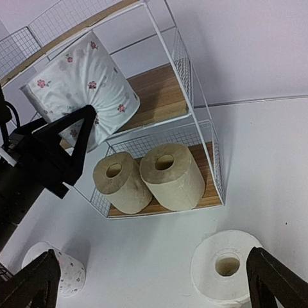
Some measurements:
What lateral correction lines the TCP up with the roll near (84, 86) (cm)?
left 7.1 cm
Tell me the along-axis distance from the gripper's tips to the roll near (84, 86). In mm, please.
172 mm
